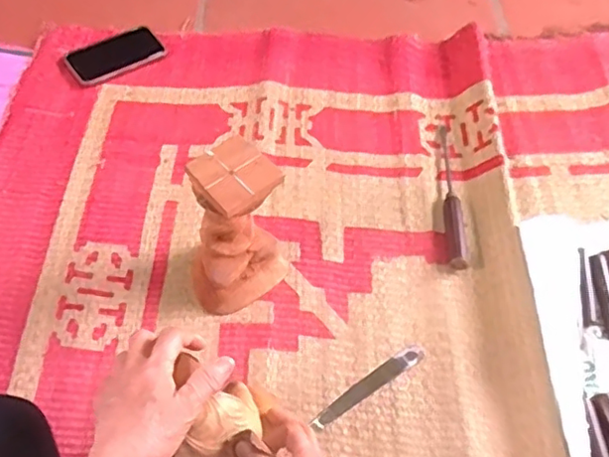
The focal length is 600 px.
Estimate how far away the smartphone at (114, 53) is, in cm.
94.4
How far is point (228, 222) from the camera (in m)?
0.64
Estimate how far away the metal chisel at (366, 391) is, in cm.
69.1
